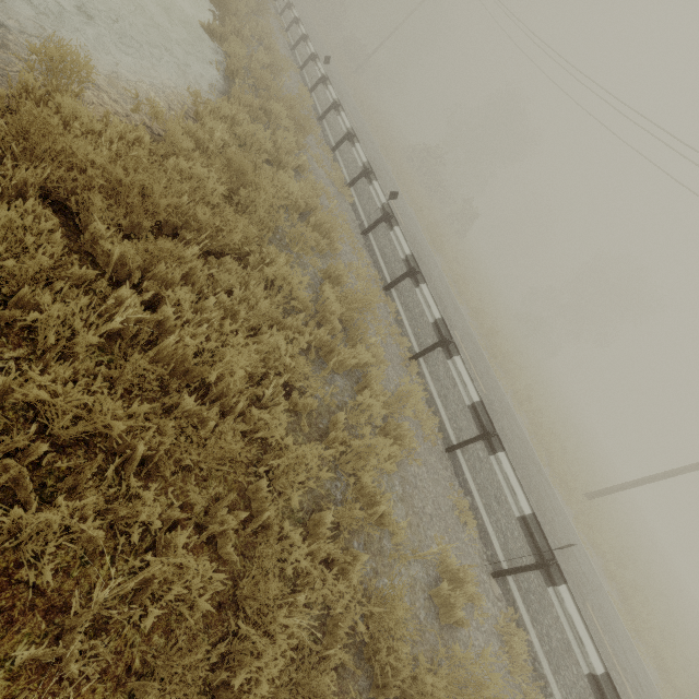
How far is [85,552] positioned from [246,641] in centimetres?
125

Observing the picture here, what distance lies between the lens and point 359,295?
5.54 meters

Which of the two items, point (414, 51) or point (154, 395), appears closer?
point (154, 395)

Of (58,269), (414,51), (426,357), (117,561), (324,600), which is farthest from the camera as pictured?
(414,51)

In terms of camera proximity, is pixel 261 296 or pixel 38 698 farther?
pixel 261 296

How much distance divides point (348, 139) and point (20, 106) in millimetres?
10172

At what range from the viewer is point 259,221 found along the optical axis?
5.49 meters

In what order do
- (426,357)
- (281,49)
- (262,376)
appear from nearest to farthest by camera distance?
(262,376) < (426,357) < (281,49)

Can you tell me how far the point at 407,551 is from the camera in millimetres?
4250

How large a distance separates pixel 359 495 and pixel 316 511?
629 millimetres

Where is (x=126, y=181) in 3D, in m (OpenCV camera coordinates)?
(-2.01, -1.51, 3.15)

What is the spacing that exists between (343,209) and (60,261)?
7.73m

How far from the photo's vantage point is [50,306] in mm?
2301

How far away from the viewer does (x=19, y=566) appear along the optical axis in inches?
74.8

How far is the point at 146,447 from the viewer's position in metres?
2.43

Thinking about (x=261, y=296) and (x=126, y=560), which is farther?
(x=261, y=296)

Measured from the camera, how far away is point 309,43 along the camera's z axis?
15.0 meters

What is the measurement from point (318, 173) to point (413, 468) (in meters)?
7.86

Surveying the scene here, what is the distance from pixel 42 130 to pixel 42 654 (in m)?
3.45
